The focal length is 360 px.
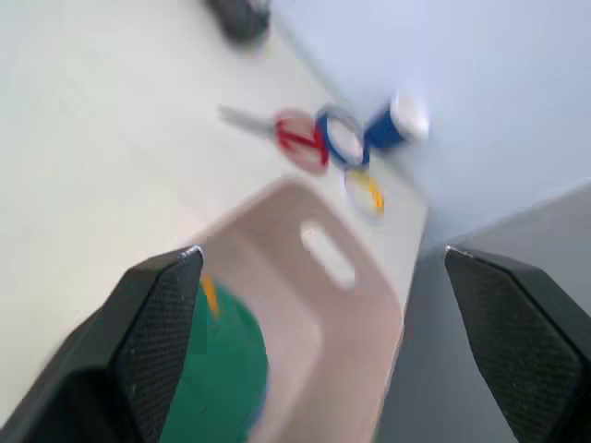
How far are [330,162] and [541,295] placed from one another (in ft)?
1.544

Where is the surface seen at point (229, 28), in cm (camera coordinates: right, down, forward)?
(-8.8, -26.0, 49.3)

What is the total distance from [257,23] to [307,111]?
13.7 cm

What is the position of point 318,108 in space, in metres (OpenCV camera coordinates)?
(0.038, -0.174, 0.574)

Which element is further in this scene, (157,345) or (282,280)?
(282,280)

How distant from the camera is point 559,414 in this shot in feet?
0.200

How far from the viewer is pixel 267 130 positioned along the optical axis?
0.462m

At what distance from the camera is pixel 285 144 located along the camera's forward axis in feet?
1.561

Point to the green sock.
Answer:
(223, 370)

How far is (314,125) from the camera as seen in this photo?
0.546 m

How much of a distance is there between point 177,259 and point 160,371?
0.025 metres

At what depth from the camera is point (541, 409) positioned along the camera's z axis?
0.064m

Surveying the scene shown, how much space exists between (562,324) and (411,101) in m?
0.614

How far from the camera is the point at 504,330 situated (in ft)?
0.246

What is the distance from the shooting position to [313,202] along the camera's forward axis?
11.62 inches

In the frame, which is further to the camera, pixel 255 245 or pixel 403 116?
pixel 403 116

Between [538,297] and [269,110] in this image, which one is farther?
[269,110]

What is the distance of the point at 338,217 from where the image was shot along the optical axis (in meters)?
0.293
